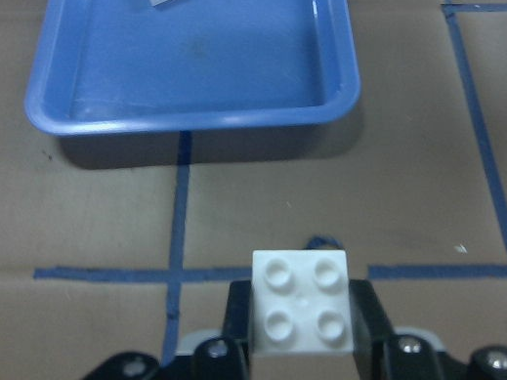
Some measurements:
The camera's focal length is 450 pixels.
Input: Would a 1 centimeter slot accommodate the block at (300, 287) widthwise? Reply YES or NO.
Output: NO
Input: Depth-wise, the tray or the block at (300, 287): which comes first?
Output: the block
Input: How far is it from the block at (300, 287) over to the tray at (250, 50)?
Output: 29.6 centimeters
